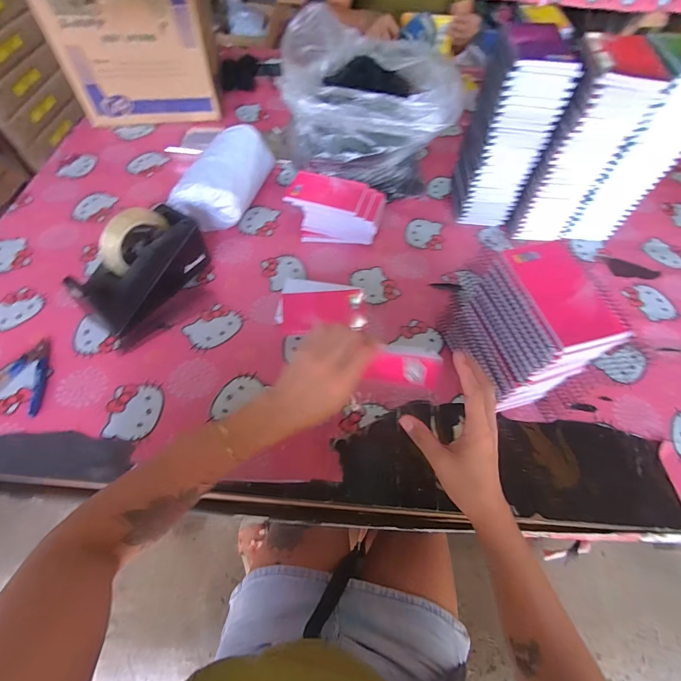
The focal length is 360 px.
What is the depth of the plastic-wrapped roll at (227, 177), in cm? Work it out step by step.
Endpoints: (259, 132), (194, 220)
Real span ≈ 20.1 cm
Span in pixels = √((259 − 194)² + (220 − 132)²) = 109 px
Depth = focal length × real span ÷ span in pixels = 360 × 20.1 ÷ 109 = 66.4 cm
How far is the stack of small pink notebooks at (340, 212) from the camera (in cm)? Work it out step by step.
Endpoints: (283, 200), (385, 200)
Real span ≈ 18.6 cm
Span in pixels = 385 − 283 = 102 px
Depth = focal length × real span ÷ span in pixels = 360 × 18.6 ÷ 102 = 65.6 cm
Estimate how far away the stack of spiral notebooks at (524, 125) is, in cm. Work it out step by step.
Endpoints: (549, 25), (477, 225)
Real span ≈ 35.9 cm
Span in pixels = √((549 − 477)² + (225 − 25)²) = 213 px
Depth = focal length × real span ÷ span in pixels = 360 × 35.9 ÷ 213 = 60.7 cm
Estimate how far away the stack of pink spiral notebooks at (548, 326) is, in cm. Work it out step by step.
Endpoints: (452, 351), (575, 258)
Real span ≈ 19.8 cm
Span in pixels = √((575 − 452)² + (351 − 258)²) = 154 px
Depth = focal length × real span ÷ span in pixels = 360 × 19.8 ÷ 154 = 46.3 cm
